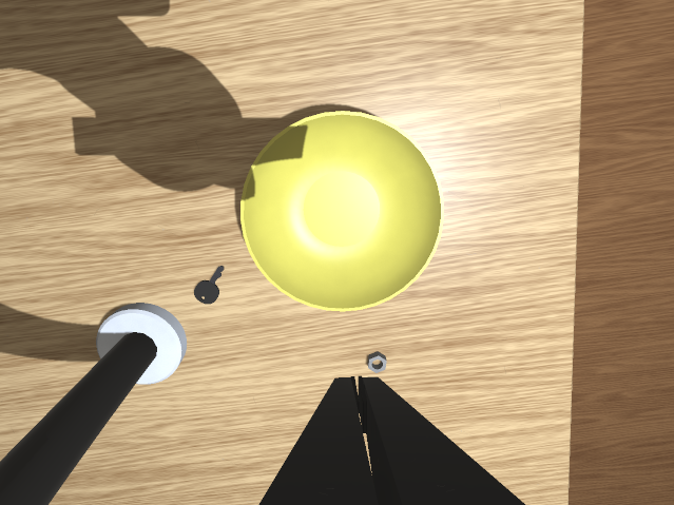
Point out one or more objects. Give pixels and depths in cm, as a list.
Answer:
- key (209, 288): 44.6 cm
- bowl (342, 211): 42.2 cm
- nut (379, 366): 47.2 cm

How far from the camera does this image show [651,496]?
1424 millimetres

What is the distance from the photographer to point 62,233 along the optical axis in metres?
0.430

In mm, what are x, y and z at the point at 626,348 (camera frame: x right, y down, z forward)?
(864, 287, 1260)

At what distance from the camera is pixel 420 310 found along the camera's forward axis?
45.9 cm

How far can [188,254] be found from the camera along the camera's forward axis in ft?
1.437

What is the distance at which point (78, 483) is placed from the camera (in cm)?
52.2

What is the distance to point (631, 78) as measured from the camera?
1041 mm

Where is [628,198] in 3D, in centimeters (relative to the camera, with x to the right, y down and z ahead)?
(78.0, -14.4, 112.8)

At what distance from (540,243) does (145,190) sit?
40.5 cm

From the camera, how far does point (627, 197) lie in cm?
112.8

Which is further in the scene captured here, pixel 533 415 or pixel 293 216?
pixel 533 415

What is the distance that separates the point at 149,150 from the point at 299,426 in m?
0.347

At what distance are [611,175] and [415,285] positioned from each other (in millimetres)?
949

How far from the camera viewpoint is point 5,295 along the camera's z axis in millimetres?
450

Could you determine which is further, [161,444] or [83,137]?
[161,444]

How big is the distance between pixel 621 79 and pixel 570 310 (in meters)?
0.884

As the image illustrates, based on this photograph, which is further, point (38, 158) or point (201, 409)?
point (201, 409)
